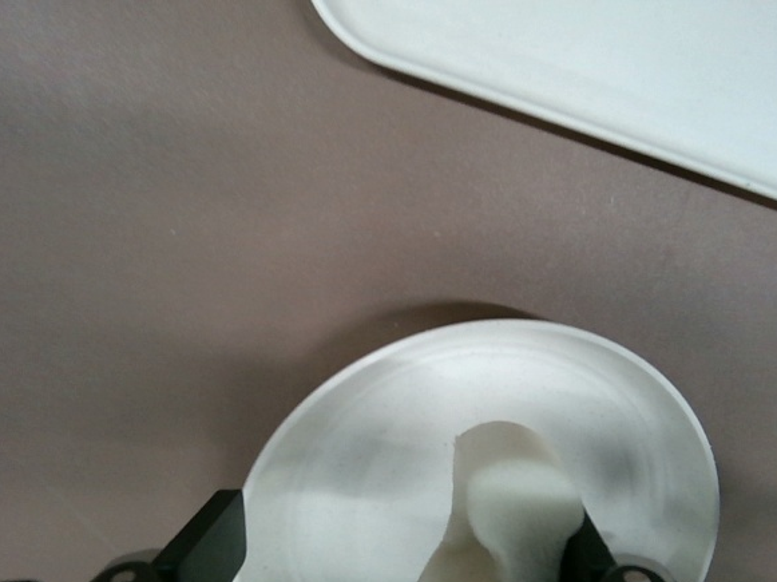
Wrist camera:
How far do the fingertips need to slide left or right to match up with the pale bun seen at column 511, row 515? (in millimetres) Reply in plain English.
The left/right displacement of the pale bun seen at column 511, row 515 relative to the tool tip is 31 millimetres to the right.

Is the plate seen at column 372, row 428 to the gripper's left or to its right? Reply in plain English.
In this image, the plate seen at column 372, row 428 sits on the gripper's left.

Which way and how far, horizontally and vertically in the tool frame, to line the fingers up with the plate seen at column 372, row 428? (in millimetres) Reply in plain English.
To center the plate seen at column 372, row 428 on the tool axis, the gripper moves 11 millimetres to the left and 23 millimetres up.

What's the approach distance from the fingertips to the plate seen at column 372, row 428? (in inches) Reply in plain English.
Ignoring sideways offset, the plate seen at column 372, row 428 is ahead of the fingertips along the tool axis by 1.1 inches.

